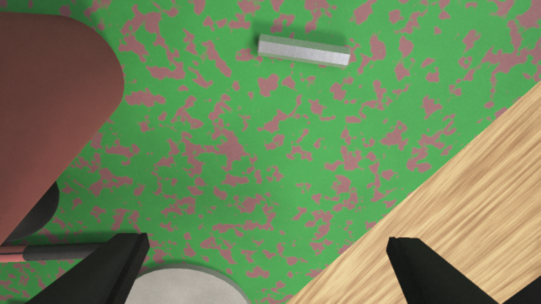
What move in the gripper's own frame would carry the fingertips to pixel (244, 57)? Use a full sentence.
1.1 cm left, 3.2 cm up and 7.7 cm forward to get there.
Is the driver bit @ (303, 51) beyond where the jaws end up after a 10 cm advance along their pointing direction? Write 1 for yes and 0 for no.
0
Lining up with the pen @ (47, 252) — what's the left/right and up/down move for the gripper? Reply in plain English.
12.9 cm left and 7.8 cm down in the end effector's frame.
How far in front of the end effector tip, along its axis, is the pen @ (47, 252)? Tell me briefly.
About 7.1 cm along the axis.
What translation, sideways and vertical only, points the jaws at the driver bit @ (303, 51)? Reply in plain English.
1.4 cm right and 3.6 cm up to line up with the driver bit @ (303, 51).
